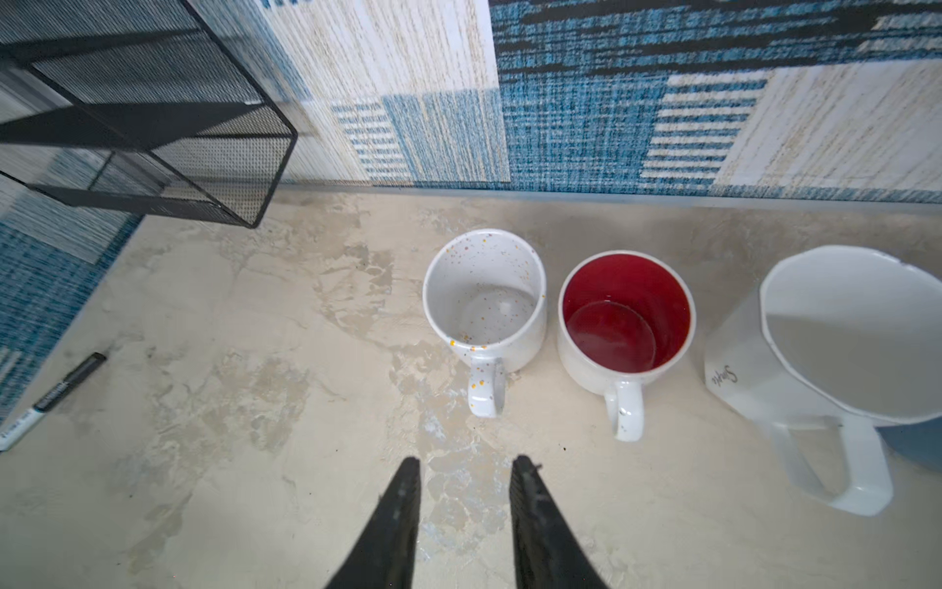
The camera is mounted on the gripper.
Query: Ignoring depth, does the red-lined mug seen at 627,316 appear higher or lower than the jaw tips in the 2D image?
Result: higher
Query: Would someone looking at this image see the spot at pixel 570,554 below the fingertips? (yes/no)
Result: yes
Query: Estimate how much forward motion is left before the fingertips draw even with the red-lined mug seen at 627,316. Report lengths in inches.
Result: 7.2
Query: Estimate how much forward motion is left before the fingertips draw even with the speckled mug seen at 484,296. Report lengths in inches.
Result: 8.9
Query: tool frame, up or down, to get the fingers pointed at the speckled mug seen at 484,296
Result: down
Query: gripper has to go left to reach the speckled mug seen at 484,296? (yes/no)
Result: no
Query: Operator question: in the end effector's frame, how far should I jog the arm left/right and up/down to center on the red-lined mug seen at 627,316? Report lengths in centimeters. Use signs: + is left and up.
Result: -14.3, -6.0
